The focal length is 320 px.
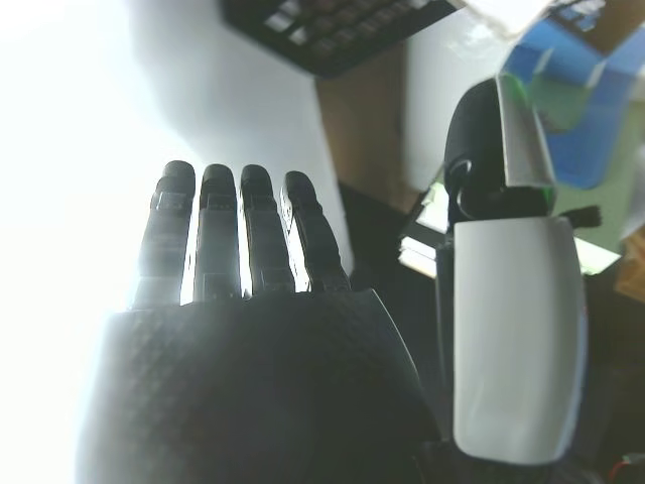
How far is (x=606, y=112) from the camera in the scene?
29.8 centimetres

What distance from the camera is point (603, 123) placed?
293mm

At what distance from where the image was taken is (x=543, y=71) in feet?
1.070

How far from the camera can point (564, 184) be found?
0.267m

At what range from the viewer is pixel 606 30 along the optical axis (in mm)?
246

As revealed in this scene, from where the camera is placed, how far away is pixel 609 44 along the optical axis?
0.808 ft
